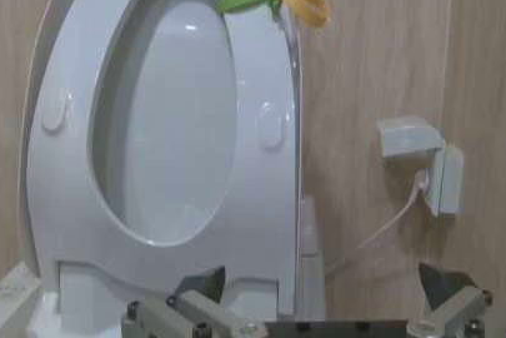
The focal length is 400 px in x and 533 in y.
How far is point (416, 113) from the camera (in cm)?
87.2
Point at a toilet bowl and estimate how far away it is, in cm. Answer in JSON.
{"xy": [161, 138], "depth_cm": 60.6}
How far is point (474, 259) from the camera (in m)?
0.74
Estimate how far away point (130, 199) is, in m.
0.59
